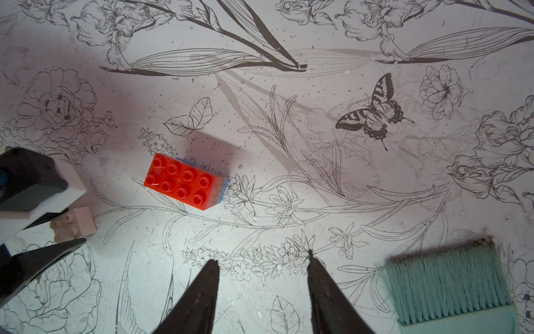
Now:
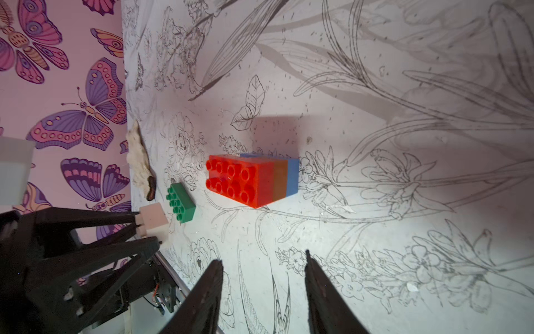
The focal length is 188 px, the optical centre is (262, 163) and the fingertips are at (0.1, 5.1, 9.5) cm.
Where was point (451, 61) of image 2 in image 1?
[318, 155]
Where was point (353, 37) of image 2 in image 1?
[283, 118]
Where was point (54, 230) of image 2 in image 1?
out of view
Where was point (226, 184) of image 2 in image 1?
[173, 185]
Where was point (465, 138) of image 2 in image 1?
[316, 191]
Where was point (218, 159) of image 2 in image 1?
[170, 160]
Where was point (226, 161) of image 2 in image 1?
[180, 165]
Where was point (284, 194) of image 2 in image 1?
[216, 203]
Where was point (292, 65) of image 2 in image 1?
[242, 109]
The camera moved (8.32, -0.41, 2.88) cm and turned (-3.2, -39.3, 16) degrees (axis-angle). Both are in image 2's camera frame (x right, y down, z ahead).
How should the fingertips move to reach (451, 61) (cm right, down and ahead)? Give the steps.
Same point in image 1: (318, 155)
Lens distortion: small
With the camera's turn undone = (318, 155) rotated by (3.2, 39.3, -16) degrees = (526, 82)
Disparity in x = 526 - 451 = 75 px
Pixels from centre = 526 - 262 = 264 px
Depth = (focal length * move right - pixels from centre * move ahead) / disparity = (188 * 8.32 - 264 * 2.88) / 75 = (1564.16 - 760.32) / 75 = 803.84 / 75 = 10.7 cm
Right of the camera ≈ 10.8 cm
Down from the camera ≈ -5.4 cm
From the fingertips = (right, down, depth) - fingertips = (10.8, -5.4, 10.7) - (0.1, 5.1, 9.5) = (10.7, -10.5, 1.2) cm
Would the fingertips close on that exact spot? no
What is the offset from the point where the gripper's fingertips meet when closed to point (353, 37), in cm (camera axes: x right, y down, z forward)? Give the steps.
Same point in image 1: (283, 118)
Lens distortion: small
With the camera's turn undone = (283, 118) rotated by (3.2, 39.3, -16) degrees = (429, 58)
Disparity in x = 429 - 353 = 76 px
Pixels from centre = 429 - 262 = 167 px
Depth = (focal length * move right - pixels from centre * move ahead) / disparity = (188 * 8.32 - 167 * 2.88) / 76 = (1564.16 - 480.96) / 76 = 1083.2 / 76 = 14.3 cm
Right of the camera ≈ 6.9 cm
Down from the camera ≈ -8.9 cm
From the fingertips = (right, down, depth) - fingertips = (6.9, -8.9, 14.3) - (0.1, 5.1, 9.5) = (6.8, -14.0, 4.8) cm
Would the fingertips close on that exact spot? no
